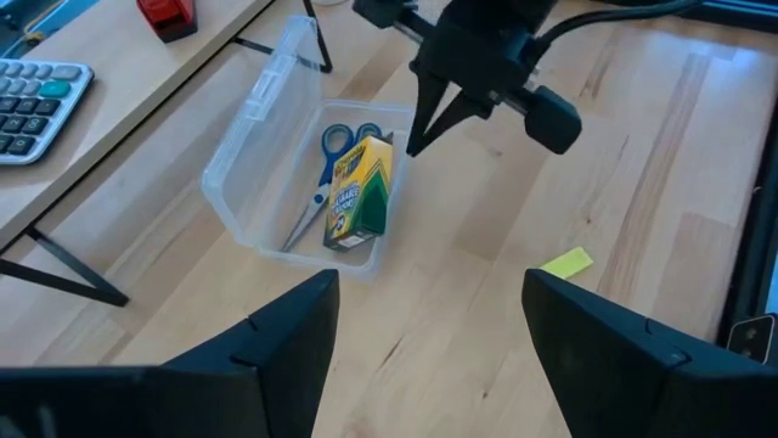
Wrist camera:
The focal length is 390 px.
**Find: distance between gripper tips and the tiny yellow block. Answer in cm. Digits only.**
31.8

